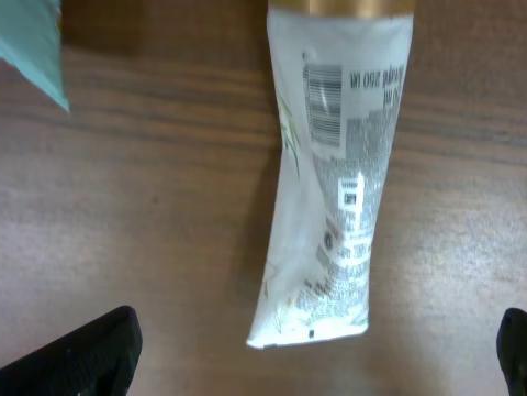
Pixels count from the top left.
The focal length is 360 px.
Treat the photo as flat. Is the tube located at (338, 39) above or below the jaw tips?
above

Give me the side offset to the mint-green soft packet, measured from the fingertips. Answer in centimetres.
10.5 centimeters left

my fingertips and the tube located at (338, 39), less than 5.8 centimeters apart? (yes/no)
no

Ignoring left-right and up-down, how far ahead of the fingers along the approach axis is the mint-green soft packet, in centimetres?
6.3 centimeters

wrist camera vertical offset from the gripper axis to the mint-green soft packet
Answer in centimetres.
7.4 centimeters up

